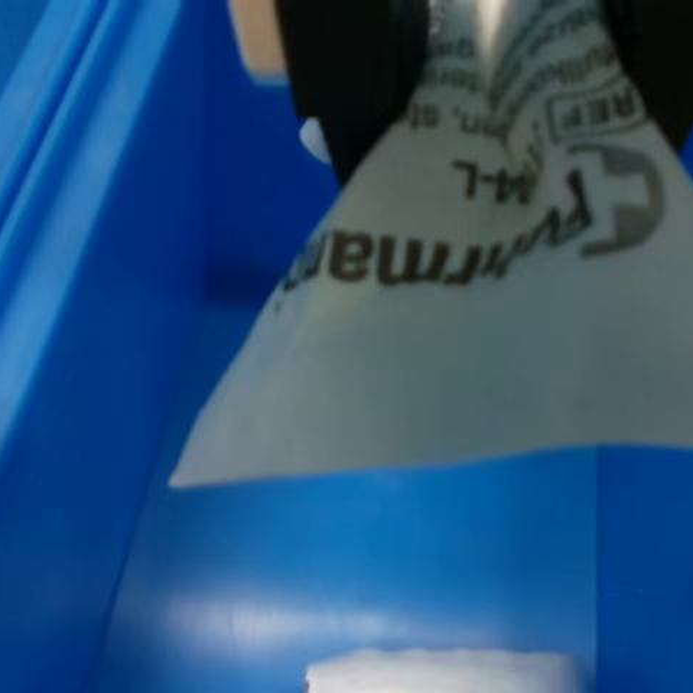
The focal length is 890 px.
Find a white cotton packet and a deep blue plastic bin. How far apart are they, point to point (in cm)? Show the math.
White cotton packet: pixel (465, 670), depth ≈ 21.6 cm
Deep blue plastic bin: pixel (683, 571), depth ≈ 19.1 cm
Offset across the image ≈ 5.5 cm
Depth offset = 21.6 − 19.1 = 2.5 cm
Distance = √(offset across the image² + depth offset²) = √(5.5² + 2.5²) = 6.0 cm
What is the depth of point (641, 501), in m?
0.22
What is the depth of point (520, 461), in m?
0.27
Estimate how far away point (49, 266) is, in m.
0.15
